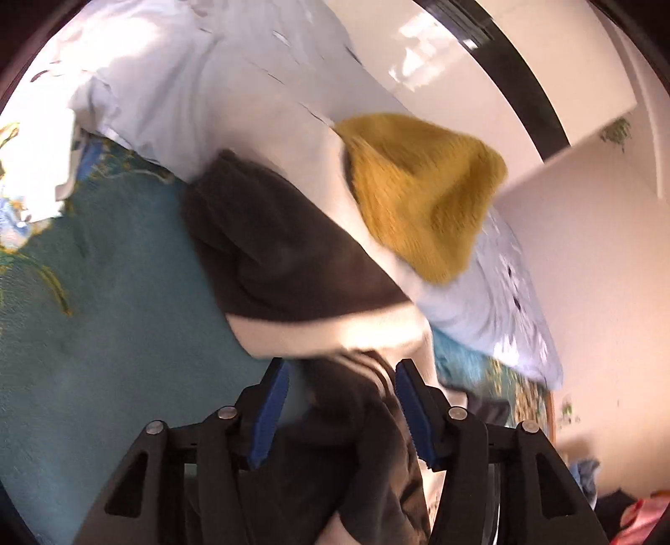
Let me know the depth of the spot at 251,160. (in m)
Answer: Around 0.178 metres.
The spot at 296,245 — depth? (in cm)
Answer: Somewhere near 18.0 centimetres.
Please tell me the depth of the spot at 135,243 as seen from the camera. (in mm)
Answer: 159 millimetres, roughly.
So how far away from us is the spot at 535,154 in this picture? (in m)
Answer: 1.138 metres from the camera.
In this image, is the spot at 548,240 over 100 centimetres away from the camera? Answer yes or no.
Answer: Yes.
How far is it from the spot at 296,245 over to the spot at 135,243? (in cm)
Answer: It's about 13.6 centimetres.
